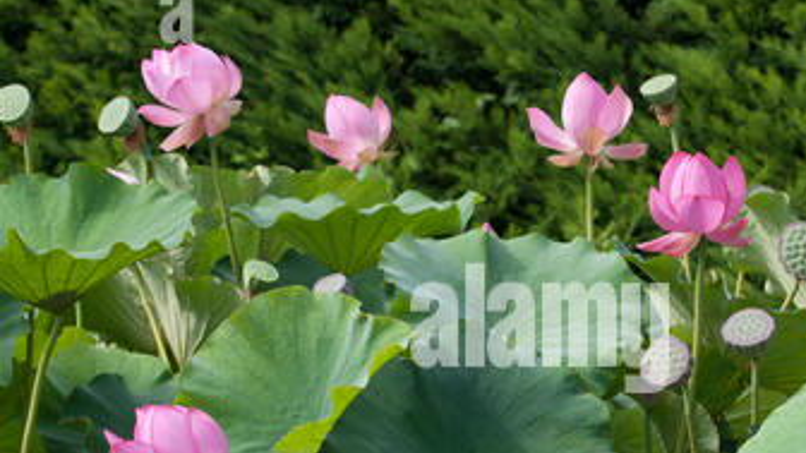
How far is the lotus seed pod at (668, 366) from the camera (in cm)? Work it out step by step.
Edge pixels: (665, 335), (665, 389)
Real span: about 8.4 cm
Span in the image = 389 - 335 = 54 px
Focal length: about 5670 px
Distance from the camera = focal length * real span / span in the image = 5670 * 8.4 / 54 = 882.0 cm
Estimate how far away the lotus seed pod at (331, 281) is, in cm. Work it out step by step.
Edge pixels: (312, 285), (350, 284)
Real span: about 6.1 cm
Span in the image = sqrt((350 - 312)^2 + (285 - 284)^2) = 38 px
Distance from the camera = focal length * real span / span in the image = 5670 * 6.1 / 38 = 910.2 cm
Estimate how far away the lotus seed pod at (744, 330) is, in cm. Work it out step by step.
Edge pixels: (764, 309), (732, 351)
Real span: about 8.3 cm
Span in the image = sqrt((764 - 732)^2 + (351 - 309)^2) = 53 px
Distance from the camera = focal length * real span / span in the image = 5670 * 8.3 / 53 = 887.9 cm
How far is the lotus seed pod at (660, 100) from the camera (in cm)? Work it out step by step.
Edge pixels: (664, 73), (664, 127)
Real span: about 9.2 cm
Span in the image = 127 - 73 = 54 px
Distance from the camera = focal length * real span / span in the image = 5670 * 9.2 / 54 = 966.0 cm
